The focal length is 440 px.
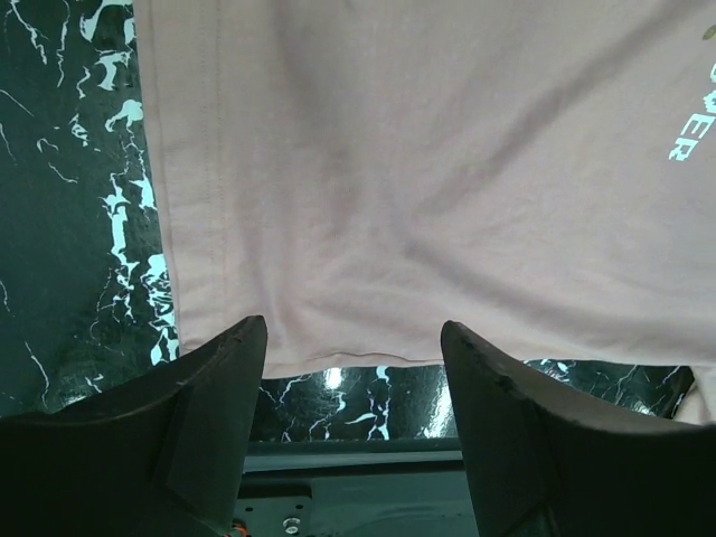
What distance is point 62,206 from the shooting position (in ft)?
0.699

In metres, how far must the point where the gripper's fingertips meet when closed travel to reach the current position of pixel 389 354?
0.147

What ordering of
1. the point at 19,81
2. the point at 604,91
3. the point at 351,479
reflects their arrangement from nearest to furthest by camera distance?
the point at 19,81 → the point at 604,91 → the point at 351,479

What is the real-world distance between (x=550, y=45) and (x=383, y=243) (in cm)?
12.7

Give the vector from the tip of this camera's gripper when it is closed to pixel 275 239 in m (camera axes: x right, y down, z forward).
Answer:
(-0.044, -0.037, 0.087)

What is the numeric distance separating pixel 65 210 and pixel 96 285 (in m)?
0.045

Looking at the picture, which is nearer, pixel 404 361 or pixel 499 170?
pixel 499 170

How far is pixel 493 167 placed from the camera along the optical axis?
233mm

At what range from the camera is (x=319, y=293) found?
0.258 metres

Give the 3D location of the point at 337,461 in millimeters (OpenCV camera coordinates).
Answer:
(-18, 151, 349)

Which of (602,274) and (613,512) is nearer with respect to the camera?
(613,512)

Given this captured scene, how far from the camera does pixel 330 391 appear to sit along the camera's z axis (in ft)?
1.006

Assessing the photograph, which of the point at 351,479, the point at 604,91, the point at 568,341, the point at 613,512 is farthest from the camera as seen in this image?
the point at 351,479

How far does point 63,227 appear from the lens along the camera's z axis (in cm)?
21.8

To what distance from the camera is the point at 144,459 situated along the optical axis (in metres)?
0.066

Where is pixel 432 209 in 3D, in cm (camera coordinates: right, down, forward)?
(4.0, -3.5, 24.1)

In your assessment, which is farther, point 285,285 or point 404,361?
point 404,361

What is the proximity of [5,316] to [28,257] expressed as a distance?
4.3cm

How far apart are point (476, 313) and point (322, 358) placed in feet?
0.338

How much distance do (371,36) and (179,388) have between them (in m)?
0.172

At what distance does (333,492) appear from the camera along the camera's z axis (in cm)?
36.6

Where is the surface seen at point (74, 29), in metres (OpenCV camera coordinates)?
(-0.117, -0.100, 0.177)

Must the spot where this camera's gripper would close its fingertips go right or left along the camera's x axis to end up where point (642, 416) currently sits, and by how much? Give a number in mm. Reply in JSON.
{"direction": "right", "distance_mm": 50}

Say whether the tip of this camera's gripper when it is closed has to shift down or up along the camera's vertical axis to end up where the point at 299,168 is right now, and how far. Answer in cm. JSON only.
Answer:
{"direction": "up", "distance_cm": 7.2}

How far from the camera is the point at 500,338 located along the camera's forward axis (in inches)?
11.62

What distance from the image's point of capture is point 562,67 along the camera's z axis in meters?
0.211

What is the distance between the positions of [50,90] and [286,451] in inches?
10.72
